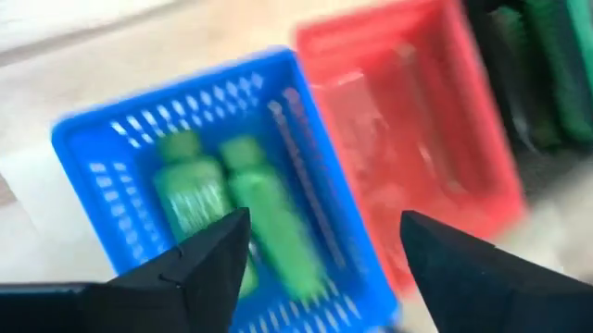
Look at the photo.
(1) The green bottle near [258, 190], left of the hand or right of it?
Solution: It's left for the green bottle near [258, 190].
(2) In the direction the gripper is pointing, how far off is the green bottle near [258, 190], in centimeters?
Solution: Approximately 6.2 centimeters.
